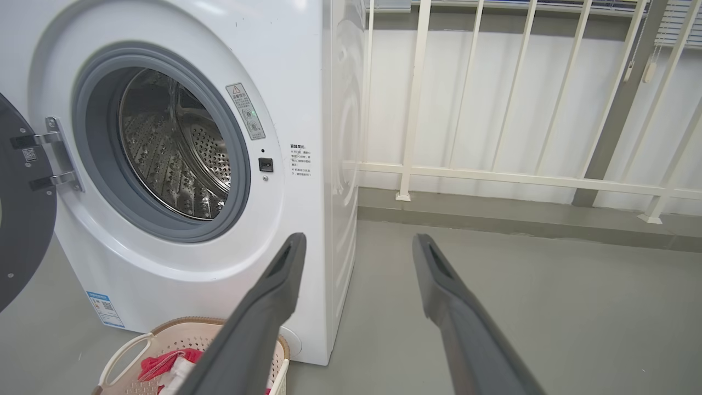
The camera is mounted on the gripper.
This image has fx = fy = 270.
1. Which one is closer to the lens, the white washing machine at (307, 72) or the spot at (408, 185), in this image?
white washing machine at (307, 72)
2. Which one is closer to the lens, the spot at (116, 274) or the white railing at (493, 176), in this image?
spot at (116, 274)
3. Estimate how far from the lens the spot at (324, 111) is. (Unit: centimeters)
37.6
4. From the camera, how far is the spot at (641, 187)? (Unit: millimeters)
1124
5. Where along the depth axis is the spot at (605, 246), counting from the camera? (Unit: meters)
1.036
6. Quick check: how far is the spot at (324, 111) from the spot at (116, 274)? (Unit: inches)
22.9
